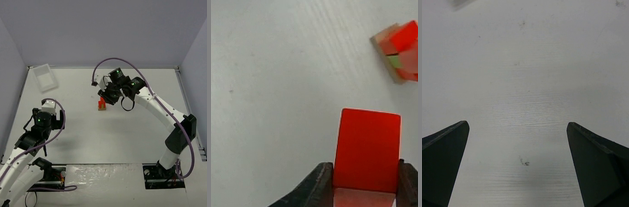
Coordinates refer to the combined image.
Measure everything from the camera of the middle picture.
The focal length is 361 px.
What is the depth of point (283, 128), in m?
0.34
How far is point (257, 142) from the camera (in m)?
0.34
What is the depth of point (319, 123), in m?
0.34
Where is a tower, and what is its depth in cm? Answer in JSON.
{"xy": [411, 56], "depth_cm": 24.2}
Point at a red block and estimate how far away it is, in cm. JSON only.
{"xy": [368, 146], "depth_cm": 14.2}
